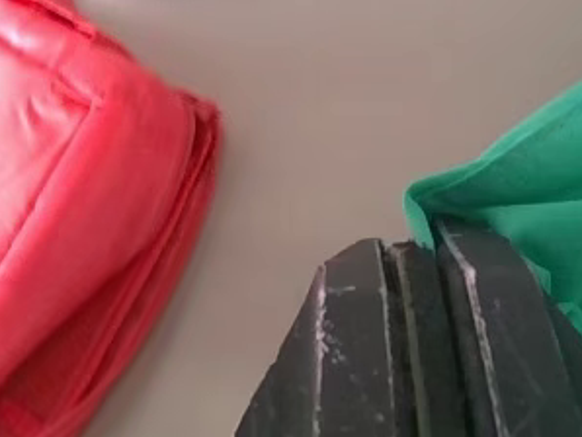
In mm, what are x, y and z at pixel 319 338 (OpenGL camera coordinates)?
(3, -10, -67)

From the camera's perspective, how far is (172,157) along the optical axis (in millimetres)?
259

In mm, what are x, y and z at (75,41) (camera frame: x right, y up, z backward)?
(-79, 65, -288)

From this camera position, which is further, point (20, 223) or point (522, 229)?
point (20, 223)

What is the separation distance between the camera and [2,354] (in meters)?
0.239

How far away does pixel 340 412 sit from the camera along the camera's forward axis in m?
0.060

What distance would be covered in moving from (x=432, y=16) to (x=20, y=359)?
0.177m

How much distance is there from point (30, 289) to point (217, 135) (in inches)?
3.31

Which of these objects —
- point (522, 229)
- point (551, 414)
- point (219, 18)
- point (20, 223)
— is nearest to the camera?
point (551, 414)

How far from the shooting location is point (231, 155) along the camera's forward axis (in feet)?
0.906

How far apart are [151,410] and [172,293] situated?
39mm

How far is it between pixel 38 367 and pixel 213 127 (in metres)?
0.100

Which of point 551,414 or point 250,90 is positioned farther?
point 250,90

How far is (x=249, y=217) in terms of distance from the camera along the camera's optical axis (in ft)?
0.847

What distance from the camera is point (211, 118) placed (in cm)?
27.6

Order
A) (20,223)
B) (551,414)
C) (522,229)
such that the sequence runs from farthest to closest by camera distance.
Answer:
(20,223) → (522,229) → (551,414)

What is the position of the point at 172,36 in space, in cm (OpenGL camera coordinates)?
(-5.0, 7.8, -33.0)

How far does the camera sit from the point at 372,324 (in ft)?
0.223

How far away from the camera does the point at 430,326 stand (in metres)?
0.070

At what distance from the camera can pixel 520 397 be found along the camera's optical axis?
0.060 m

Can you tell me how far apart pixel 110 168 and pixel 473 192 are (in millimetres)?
173

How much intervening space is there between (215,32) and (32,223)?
118 millimetres

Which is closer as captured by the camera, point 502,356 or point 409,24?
point 502,356
